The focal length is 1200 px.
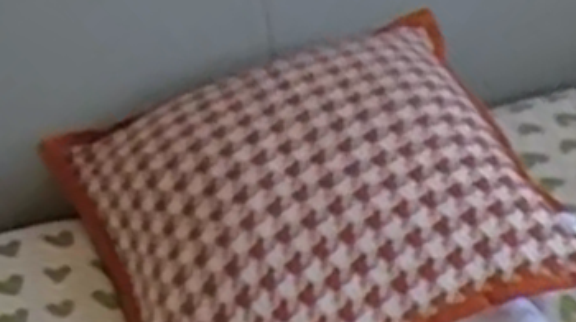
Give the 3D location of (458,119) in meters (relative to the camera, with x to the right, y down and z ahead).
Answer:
(0.161, -0.040, 1.141)

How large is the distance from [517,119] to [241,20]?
0.34 metres

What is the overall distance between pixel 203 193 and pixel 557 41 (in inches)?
29.14

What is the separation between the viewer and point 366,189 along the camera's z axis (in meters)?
1.06

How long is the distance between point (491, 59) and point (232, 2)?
0.41 meters

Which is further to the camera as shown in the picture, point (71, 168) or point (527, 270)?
point (71, 168)

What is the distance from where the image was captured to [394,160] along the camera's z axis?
3.541ft

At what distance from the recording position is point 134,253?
3.647 ft

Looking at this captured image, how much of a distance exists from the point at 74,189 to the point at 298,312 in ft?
1.09

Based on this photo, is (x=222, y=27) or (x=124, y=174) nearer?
(x=124, y=174)

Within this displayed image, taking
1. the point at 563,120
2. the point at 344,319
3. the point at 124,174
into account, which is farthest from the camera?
the point at 563,120

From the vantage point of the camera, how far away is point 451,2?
5.068 feet

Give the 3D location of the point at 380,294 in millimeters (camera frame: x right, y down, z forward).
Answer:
(79, 114, 1011)

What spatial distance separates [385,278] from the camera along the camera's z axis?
1.01m

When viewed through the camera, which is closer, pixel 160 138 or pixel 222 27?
pixel 160 138

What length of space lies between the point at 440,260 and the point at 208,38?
1.759ft

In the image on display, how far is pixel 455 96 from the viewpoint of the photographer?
1193 millimetres

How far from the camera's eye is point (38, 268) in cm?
115.6

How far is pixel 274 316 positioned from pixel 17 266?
0.29 meters

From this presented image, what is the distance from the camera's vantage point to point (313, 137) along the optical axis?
1.11 meters

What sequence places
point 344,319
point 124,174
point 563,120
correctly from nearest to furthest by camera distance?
1. point 344,319
2. point 124,174
3. point 563,120

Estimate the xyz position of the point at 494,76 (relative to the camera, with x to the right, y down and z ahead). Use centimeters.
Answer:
(28.1, -11.5, 164.1)

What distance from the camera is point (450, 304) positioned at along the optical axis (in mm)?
1016
